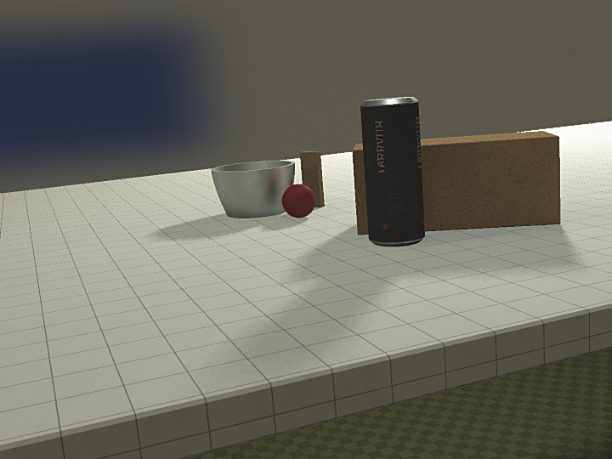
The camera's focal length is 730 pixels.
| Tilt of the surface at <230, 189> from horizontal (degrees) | 78 |
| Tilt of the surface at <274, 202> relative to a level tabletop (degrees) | 72 |
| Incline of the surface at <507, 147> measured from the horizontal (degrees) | 90 |
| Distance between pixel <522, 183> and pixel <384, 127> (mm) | 158 |
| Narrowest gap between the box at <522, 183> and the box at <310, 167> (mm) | 118 |
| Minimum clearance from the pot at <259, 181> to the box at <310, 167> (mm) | 8 |
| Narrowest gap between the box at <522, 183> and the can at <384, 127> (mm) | 11 |
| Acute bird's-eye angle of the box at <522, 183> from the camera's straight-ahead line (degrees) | 83 |
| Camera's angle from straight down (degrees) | 79 |
